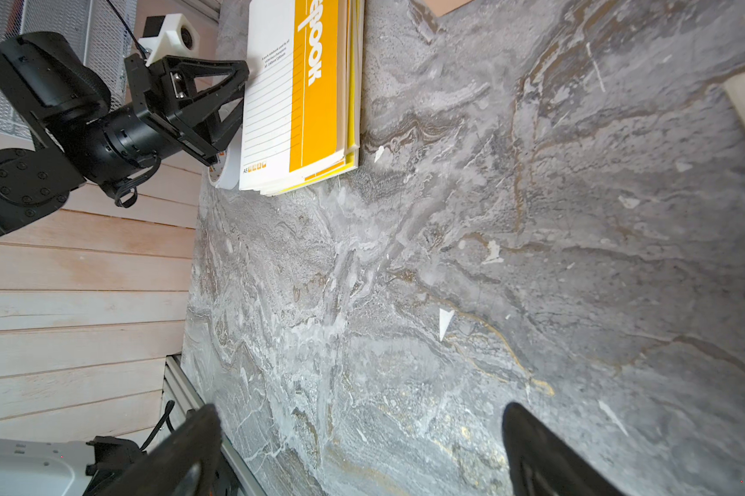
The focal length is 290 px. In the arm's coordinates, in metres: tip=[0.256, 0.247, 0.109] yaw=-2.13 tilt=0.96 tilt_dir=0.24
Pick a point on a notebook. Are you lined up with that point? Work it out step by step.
Notebook: at (301, 90)
Spot straight below the gripper: (491, 373)
Gap right in the image: about -0.142 m
Gap up in the image: about 0.213 m
Image right, in the arm's axes = (cos(yaw), sin(yaw)) = (cos(-2.13), sin(-2.13)) = (-0.531, -0.848)
Image up, in the arm's axes = (-sin(yaw), cos(yaw)) = (0.848, -0.531)
Move = gap right * image right + gap up * image up = -0.142 * (-0.531, -0.848) + 0.213 * (0.848, -0.531) = (0.256, 0.007) m
Goal = tip + move = (0.256, 0.247) + (0.256, 0.007) = (0.512, 0.254) m
Distance to move = sqrt(0.256^2 + 0.007^2) = 0.256 m
Lined up (within 0.02 m)? 0.256 >= 0.02, so no
